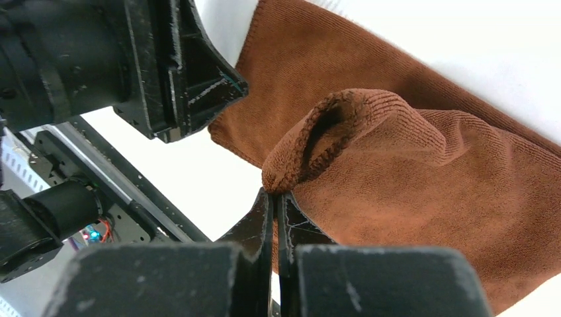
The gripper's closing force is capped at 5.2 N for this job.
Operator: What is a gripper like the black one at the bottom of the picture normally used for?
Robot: Grasping and holding objects
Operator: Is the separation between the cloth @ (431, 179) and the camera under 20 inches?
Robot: Yes
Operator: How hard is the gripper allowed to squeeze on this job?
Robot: The gripper may close with a force of up to 5.2 N.
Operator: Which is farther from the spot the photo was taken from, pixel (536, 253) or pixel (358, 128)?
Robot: Pixel (536, 253)
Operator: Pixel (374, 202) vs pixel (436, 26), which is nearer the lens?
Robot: Pixel (436, 26)
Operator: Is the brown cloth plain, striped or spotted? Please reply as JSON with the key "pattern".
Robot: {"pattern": "plain"}
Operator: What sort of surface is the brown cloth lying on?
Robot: The brown cloth is lying on a smooth white surface.
